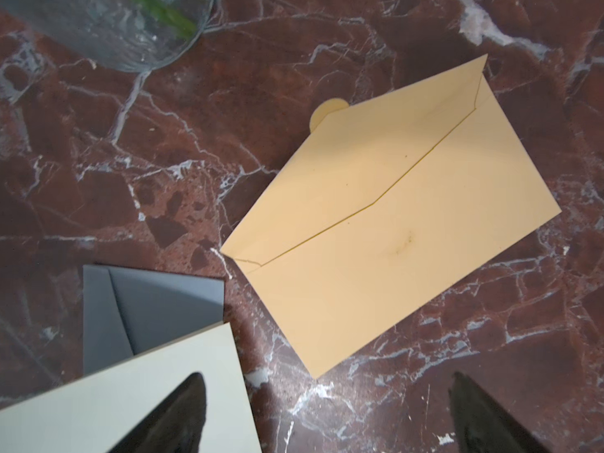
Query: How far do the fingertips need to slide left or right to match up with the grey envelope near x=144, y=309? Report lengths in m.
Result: Left: 0.146 m
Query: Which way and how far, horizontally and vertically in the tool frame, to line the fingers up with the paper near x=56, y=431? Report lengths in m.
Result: Left: 0.173 m, down: 0.100 m
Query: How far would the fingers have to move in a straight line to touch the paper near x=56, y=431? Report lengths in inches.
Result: 8.0 in
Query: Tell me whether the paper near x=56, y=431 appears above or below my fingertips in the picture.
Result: Below
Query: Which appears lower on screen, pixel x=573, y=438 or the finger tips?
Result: Pixel x=573, y=438
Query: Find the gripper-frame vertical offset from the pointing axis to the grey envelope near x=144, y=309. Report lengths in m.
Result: Down: 0.066 m
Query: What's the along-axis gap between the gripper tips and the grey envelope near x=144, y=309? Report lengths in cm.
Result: 10.6 cm
